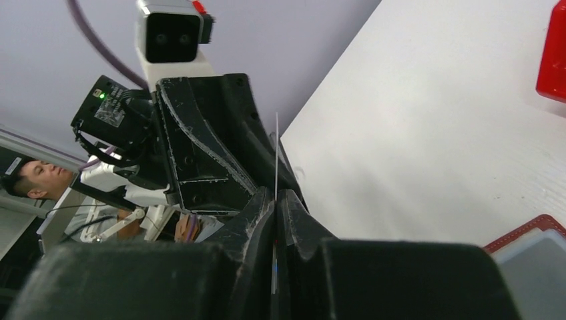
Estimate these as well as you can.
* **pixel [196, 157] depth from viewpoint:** 212 millimeters
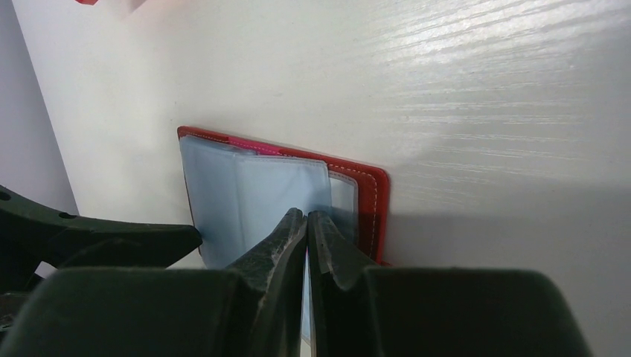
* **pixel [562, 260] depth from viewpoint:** 95 millimeters
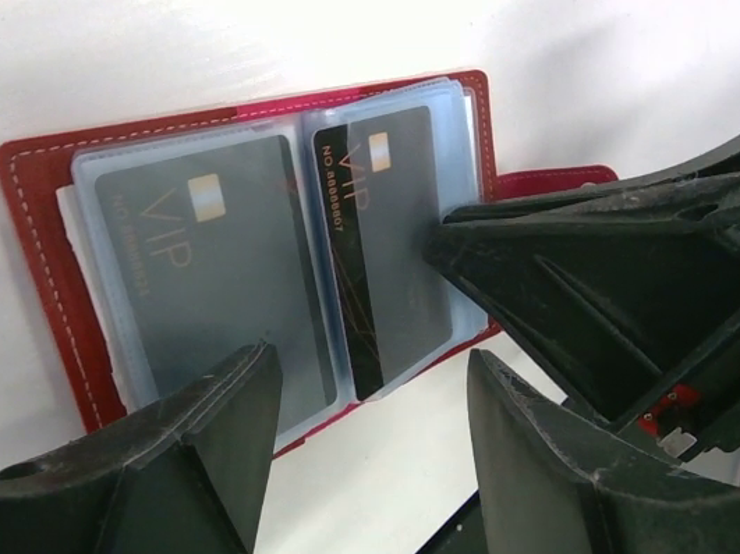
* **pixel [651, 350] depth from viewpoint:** 163 millimeters
